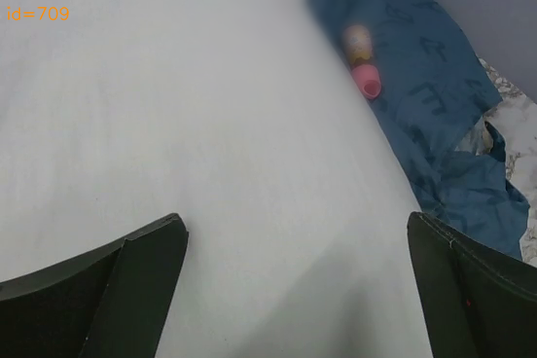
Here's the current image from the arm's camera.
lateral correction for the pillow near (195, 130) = left
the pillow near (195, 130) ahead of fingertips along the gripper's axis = 4.4 cm
